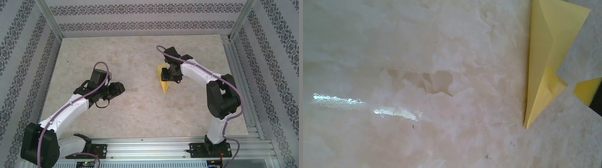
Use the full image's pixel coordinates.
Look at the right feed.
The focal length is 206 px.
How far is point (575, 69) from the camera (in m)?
0.415
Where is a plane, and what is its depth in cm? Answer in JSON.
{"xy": [545, 52], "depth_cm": 28.4}
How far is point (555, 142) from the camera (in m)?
0.390
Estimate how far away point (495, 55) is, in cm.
26.9
